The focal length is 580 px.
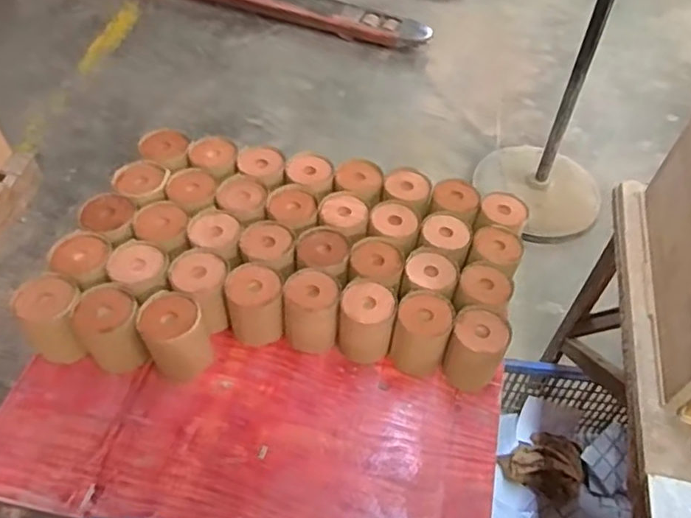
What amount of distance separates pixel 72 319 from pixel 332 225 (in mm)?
400

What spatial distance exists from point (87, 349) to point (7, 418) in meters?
0.138

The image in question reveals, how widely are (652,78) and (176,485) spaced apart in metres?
2.223

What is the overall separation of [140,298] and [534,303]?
110.4 centimetres

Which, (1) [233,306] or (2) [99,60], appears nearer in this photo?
(1) [233,306]

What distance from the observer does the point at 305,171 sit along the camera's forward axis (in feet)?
3.340

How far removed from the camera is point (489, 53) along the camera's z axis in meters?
2.452

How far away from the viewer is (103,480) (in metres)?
0.776

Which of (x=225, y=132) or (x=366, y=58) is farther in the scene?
(x=366, y=58)

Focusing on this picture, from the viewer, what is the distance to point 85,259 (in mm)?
882

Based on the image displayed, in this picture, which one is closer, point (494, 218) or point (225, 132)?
point (494, 218)

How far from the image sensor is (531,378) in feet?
3.841

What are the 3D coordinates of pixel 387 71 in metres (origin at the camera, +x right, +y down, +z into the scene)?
(0.161, -0.692, 2.176)

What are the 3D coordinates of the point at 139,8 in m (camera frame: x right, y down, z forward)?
(-0.785, -0.957, 2.334)

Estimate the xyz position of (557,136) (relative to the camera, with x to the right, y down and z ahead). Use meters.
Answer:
(0.588, -0.336, 1.584)

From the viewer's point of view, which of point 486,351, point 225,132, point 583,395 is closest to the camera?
point 486,351

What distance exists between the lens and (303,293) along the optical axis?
84.9cm

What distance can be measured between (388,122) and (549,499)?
135.5 cm

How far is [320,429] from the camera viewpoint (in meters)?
0.823

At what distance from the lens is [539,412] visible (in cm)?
117.8

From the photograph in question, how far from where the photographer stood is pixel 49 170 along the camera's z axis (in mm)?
1781

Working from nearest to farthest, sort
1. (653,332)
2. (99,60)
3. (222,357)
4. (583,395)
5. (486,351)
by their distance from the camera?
(653,332), (486,351), (222,357), (583,395), (99,60)

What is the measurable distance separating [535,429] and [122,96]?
5.269 ft
